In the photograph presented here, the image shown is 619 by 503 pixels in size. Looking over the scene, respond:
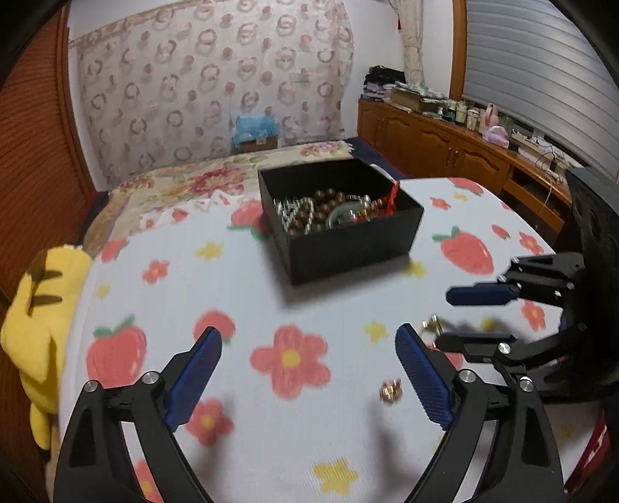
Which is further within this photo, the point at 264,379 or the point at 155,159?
the point at 155,159

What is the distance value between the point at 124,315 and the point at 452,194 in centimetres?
47.9

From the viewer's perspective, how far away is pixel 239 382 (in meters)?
0.145

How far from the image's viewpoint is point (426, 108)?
126.5 cm

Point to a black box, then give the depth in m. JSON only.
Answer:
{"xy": [348, 248], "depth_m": 0.193}

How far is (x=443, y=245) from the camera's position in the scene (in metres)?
0.245

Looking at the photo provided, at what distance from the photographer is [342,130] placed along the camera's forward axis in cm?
195.3

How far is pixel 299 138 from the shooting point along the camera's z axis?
1911 mm

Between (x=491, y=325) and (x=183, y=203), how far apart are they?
96.9cm

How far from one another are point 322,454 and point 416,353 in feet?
0.295

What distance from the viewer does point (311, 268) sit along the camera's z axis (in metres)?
0.195

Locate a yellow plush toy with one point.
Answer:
(43, 310)

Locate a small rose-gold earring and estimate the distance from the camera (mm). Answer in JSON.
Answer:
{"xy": [392, 390], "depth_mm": 138}

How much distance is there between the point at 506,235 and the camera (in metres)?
0.264

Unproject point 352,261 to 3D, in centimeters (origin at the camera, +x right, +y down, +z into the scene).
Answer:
(3.8, -0.1, 20.7)

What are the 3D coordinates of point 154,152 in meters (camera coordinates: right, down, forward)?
(-1.285, -0.916, 1.508)

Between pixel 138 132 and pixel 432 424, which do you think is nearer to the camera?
pixel 432 424

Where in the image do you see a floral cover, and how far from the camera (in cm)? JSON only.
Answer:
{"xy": [186, 182], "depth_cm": 101.2}

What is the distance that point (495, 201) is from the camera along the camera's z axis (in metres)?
0.335

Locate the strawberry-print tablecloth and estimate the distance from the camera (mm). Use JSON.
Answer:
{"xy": [232, 294], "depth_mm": 199}

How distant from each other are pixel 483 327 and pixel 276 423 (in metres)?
0.188

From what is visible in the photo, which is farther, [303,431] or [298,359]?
[298,359]
